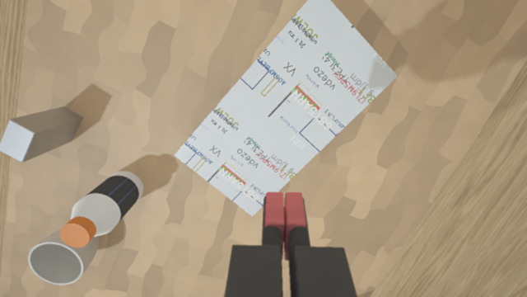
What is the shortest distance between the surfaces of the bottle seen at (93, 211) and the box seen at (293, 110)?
around 9cm
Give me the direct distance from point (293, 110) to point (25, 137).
around 28cm
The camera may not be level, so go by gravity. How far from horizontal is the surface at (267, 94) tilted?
around 0°
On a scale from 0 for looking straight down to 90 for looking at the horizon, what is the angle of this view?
around 19°
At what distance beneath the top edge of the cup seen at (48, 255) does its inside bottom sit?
around 6cm
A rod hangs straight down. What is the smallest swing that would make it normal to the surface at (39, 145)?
around 90°
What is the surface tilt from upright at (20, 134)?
around 90°
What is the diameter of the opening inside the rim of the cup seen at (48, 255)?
around 7cm
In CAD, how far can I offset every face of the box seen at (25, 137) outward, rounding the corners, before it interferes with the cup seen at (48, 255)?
around 12cm
